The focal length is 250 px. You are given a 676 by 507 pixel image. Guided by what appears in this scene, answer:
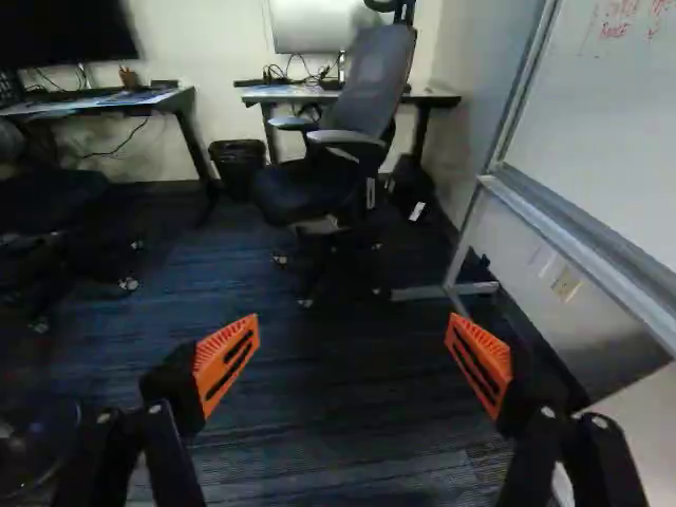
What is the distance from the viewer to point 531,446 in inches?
3.53

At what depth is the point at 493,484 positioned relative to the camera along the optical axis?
29.56 inches

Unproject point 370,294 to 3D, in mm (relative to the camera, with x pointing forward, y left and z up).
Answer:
(1312, -120, -157)

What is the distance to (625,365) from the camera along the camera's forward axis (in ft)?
2.306

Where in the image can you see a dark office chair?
(378, 89)

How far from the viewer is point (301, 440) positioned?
0.830m

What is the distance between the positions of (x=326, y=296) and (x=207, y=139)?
1610 millimetres

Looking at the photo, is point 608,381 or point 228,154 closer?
point 608,381

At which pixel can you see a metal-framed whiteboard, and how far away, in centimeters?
(623, 136), 45.6 centimeters

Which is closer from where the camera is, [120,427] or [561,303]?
[120,427]

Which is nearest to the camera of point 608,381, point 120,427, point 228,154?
point 120,427

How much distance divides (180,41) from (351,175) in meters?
1.501

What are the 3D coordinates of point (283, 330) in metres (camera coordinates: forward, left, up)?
(1.147, 0.290, -0.301)

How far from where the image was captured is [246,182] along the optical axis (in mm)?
1943

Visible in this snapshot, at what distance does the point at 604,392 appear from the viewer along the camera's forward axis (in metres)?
0.769

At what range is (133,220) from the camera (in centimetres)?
178.4

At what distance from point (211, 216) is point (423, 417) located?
184.0cm

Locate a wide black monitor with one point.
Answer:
(63, 33)

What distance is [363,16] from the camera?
4.682 feet

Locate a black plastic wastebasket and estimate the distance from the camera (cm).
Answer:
(238, 165), 184.1 cm

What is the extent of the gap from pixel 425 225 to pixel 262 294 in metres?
1.206
